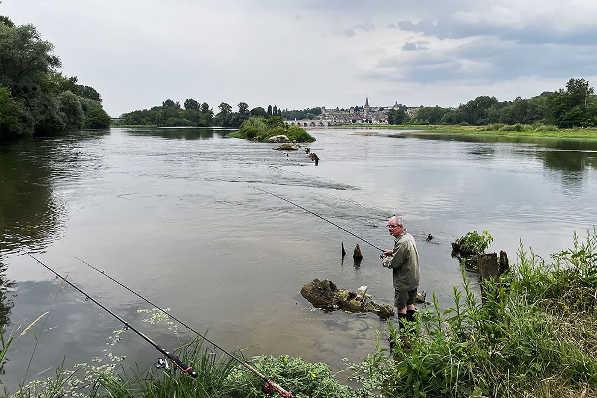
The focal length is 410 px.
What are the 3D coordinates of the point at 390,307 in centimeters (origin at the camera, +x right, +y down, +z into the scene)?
(195, 231, 871)

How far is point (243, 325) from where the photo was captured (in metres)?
8.12

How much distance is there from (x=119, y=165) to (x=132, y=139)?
4518cm

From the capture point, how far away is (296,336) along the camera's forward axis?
7.70 meters

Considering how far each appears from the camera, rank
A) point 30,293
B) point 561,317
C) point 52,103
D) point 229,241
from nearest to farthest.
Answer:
point 561,317, point 30,293, point 229,241, point 52,103

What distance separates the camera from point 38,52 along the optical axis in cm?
5502

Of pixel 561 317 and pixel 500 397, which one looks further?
pixel 561 317

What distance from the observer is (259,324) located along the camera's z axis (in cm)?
818

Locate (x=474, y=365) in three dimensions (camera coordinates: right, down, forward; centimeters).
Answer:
(216, 204, 503)

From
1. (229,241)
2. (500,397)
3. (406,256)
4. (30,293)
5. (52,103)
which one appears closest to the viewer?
(500,397)

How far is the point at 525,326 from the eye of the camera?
5.36m

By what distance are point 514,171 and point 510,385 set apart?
32711 millimetres

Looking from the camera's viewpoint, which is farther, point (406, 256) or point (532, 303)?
point (406, 256)

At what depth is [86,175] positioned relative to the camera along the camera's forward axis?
28.2 metres

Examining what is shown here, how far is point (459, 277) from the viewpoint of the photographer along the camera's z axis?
1102 centimetres

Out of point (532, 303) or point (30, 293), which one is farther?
point (30, 293)

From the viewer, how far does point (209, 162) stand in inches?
1498

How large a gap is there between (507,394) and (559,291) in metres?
2.84

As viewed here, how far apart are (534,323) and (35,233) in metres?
14.8

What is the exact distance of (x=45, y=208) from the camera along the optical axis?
58.7ft

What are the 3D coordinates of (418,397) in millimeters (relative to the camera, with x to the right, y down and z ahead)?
(1426, 2346, 4844)

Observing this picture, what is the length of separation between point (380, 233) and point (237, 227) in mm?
5329

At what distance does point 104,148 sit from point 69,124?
31622 mm
